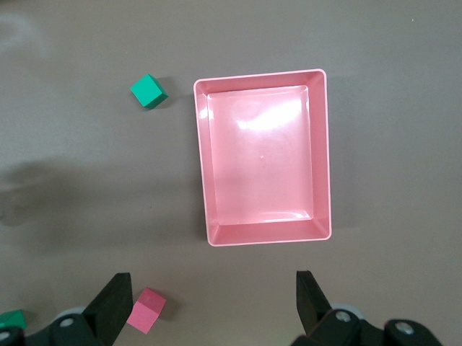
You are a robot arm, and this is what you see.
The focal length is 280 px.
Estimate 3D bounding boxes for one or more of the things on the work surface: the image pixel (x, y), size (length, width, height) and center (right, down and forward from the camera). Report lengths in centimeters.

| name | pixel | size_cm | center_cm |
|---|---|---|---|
| green cube | [149, 93] | [5.5, 5.4, 4.7] | [-16.8, -17.0, 59.2] |
| pink plastic tray | [263, 138] | [32.7, 24.8, 8.0] | [6.7, -2.8, 58.2] |

